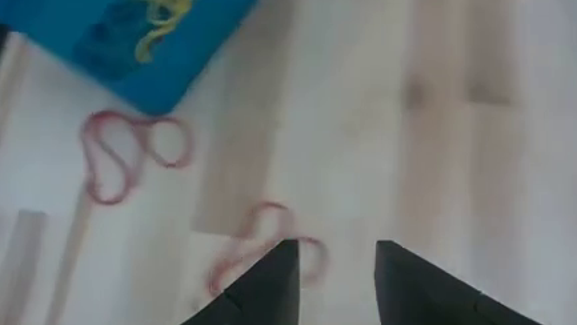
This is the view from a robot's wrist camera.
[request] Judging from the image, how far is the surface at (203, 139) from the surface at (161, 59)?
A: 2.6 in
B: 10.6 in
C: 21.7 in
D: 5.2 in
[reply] A
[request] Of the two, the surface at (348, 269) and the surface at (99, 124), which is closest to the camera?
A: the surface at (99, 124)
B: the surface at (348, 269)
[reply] B
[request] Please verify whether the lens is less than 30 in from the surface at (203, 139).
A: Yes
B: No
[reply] A
